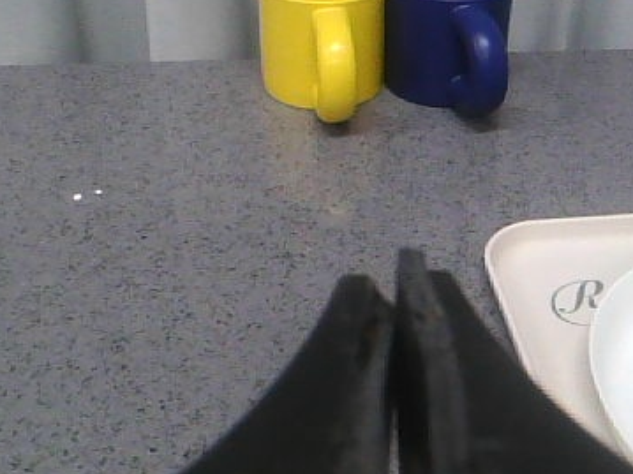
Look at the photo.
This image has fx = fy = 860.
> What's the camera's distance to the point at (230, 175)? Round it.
53 cm
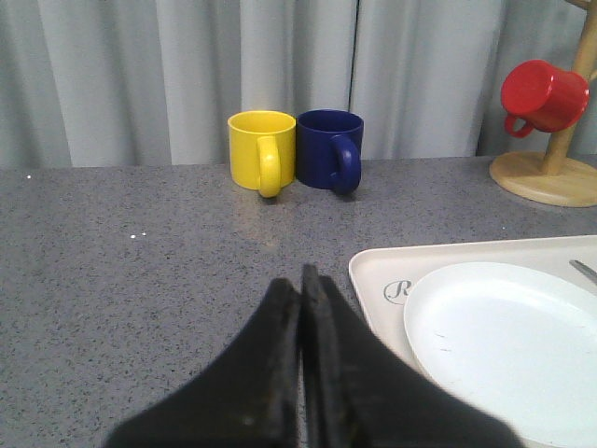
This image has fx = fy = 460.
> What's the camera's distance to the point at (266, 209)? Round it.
56 cm
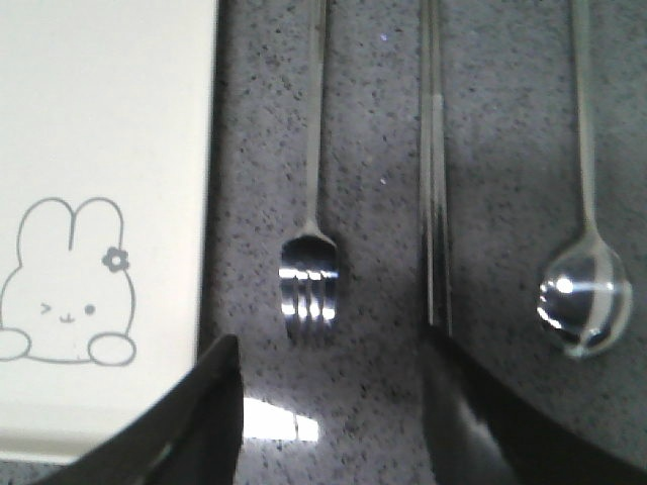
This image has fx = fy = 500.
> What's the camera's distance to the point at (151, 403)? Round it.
21 cm
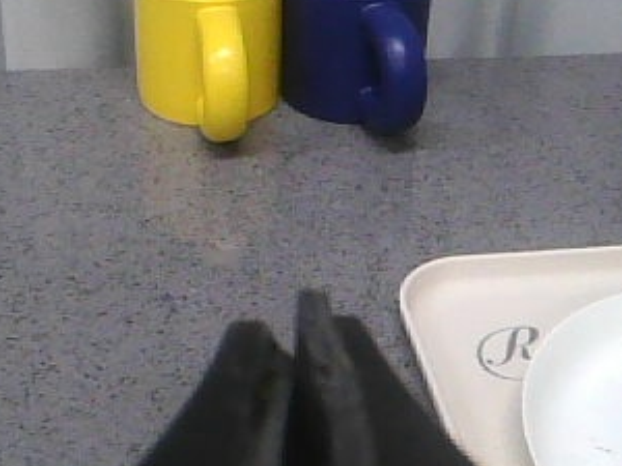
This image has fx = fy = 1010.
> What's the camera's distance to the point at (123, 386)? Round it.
41 cm
